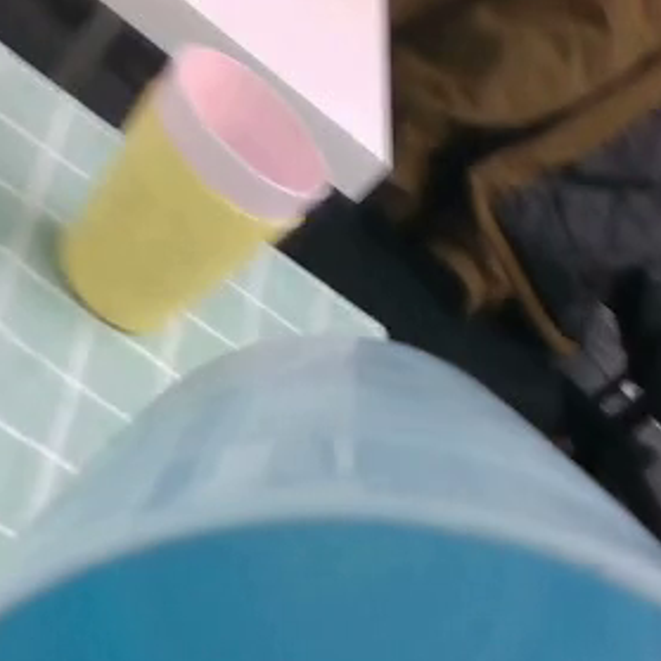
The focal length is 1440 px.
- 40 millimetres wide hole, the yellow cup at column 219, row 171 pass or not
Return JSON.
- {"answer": false}
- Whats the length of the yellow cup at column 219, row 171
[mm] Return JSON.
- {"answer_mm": 117}
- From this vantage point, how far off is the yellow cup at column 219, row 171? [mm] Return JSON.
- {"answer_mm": 536}
